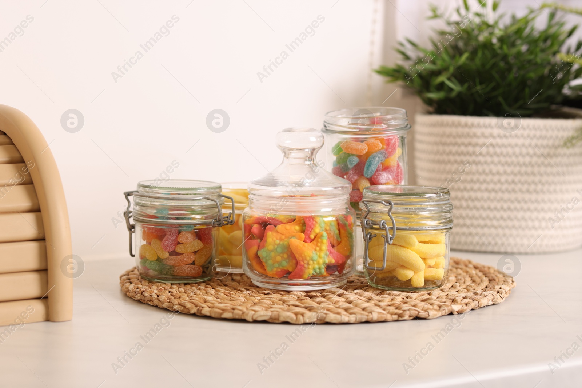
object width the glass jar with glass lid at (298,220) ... 0.101m
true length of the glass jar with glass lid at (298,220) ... 0.147m
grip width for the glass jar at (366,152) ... 0.079m
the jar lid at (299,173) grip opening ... 0.091m
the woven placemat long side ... 0.338m
